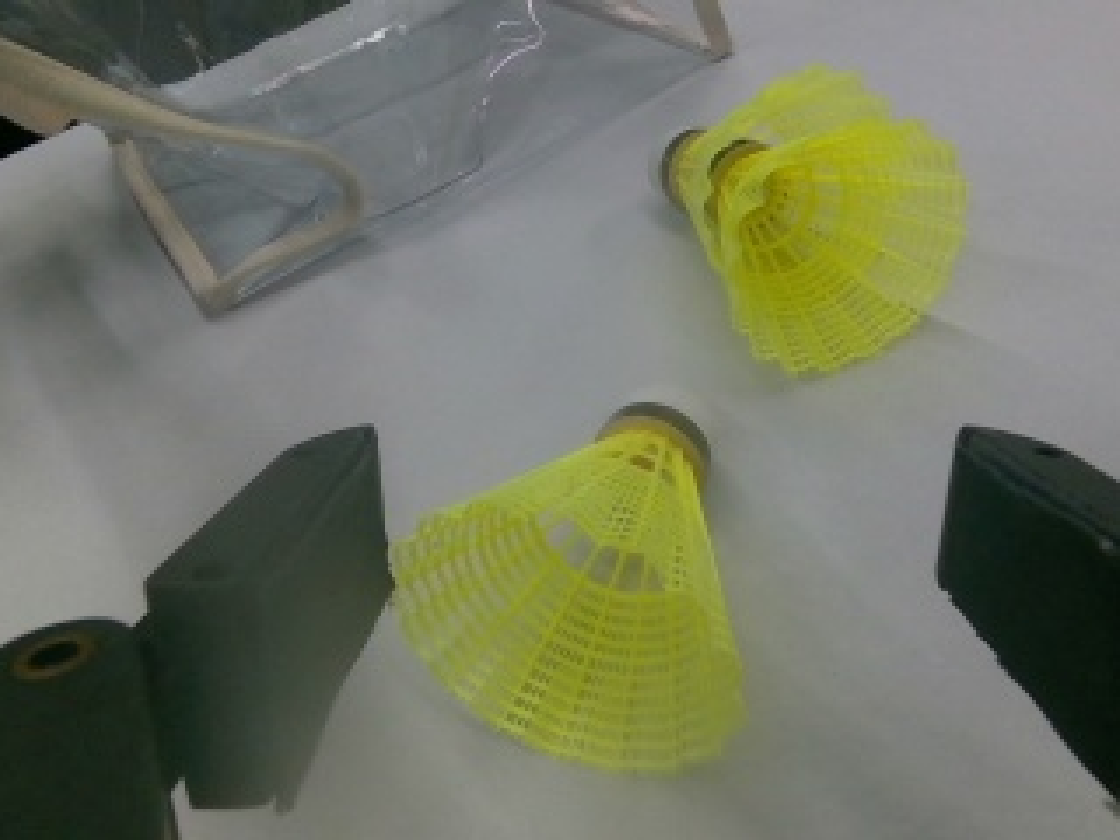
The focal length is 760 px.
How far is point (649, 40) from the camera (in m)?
0.360
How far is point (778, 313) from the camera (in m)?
0.212
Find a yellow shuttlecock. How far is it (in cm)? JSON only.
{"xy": [820, 183], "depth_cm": 21.5}
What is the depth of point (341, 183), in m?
0.277
